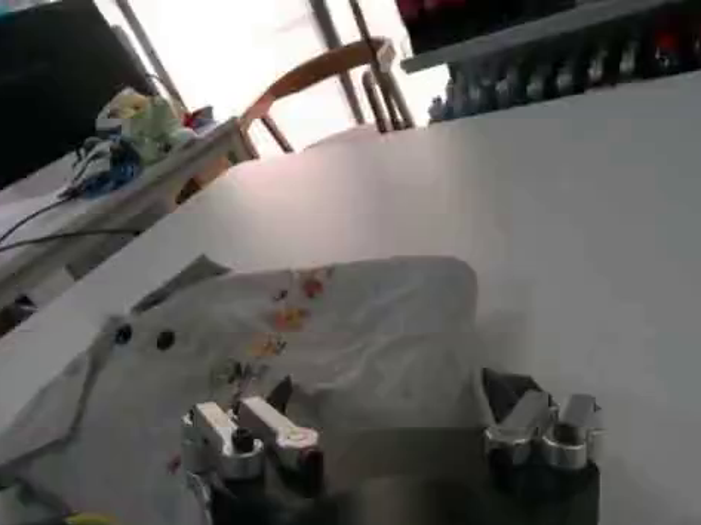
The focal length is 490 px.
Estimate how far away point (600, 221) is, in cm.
31.0
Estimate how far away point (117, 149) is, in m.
1.144
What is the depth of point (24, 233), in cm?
105.0
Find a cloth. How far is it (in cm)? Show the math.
Location: (243, 334)
Opposite edges: (26, 483), (474, 290)
Size in pixels = sqrt((474 - 26)**2 + (483 - 290)**2) = 488 px
Real size ~ 30.0 cm
Depth = focal length * real size / size in pixels = 490 * 30.0 / 488 = 30.1 cm
